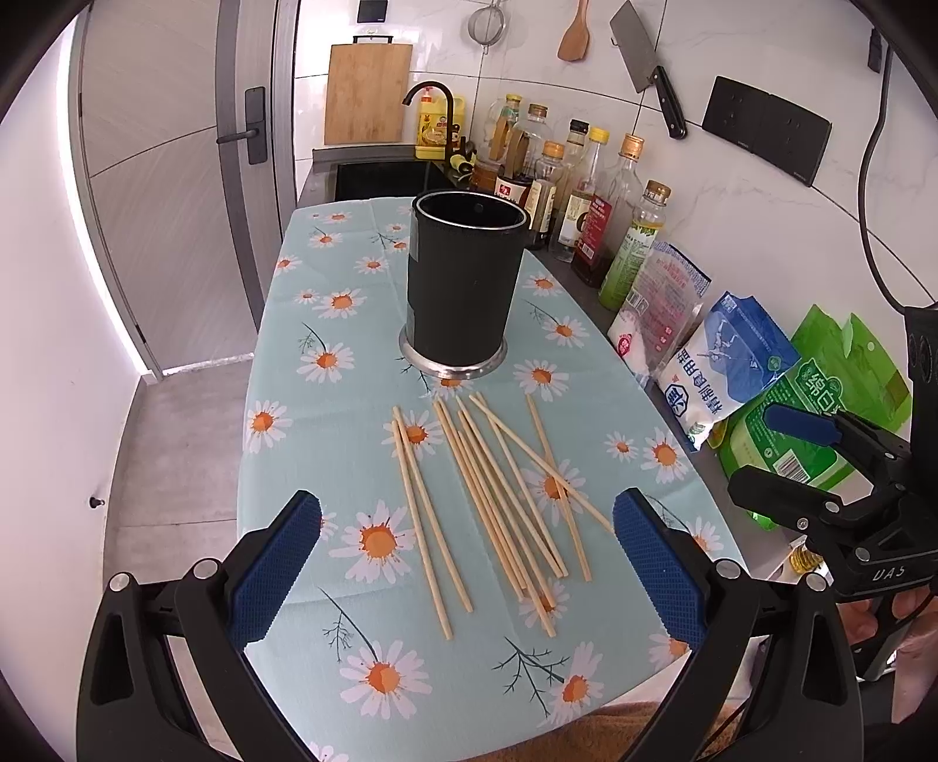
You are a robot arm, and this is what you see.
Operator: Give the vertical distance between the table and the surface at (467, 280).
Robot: 11.2 cm
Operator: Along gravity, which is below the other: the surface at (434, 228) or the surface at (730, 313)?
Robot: the surface at (730, 313)
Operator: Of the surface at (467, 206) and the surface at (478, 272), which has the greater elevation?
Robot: the surface at (467, 206)
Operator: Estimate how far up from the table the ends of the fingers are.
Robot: 15.1 cm
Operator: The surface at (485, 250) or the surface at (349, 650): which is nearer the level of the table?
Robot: the surface at (349, 650)
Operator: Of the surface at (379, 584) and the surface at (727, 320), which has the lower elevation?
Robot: the surface at (379, 584)
